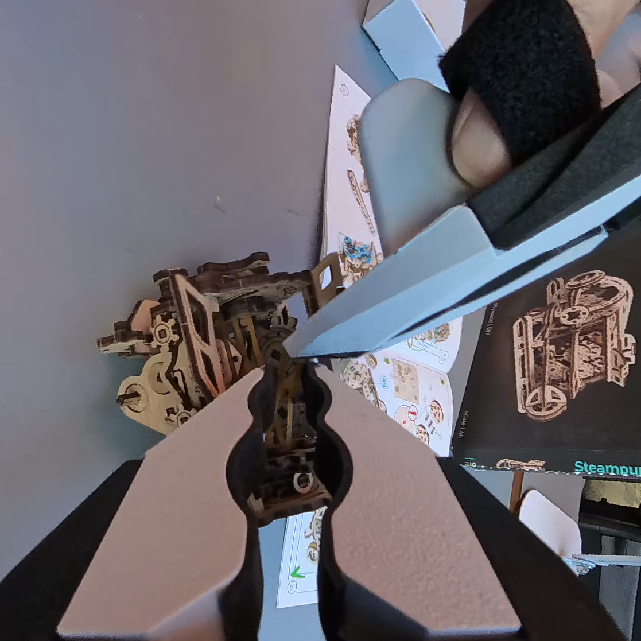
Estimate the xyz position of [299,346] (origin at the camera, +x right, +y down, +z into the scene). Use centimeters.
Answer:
(-0.7, 1.0, 14.0)

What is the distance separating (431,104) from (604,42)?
0.122 feet

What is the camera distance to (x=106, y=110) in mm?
198

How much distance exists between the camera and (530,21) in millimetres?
111

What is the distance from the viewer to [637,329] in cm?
30.5

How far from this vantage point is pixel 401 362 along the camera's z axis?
1.009 ft

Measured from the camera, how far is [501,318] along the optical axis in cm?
38.7

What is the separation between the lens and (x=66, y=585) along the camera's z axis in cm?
6.2

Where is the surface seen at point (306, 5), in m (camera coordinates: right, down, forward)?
(-0.009, -0.168, 0.297)

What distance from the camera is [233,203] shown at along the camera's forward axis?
0.235 metres

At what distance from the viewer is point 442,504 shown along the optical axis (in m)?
0.081

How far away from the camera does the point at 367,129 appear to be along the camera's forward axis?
13.8 cm

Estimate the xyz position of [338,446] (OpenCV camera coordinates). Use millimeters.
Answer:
(4, 28, 96)
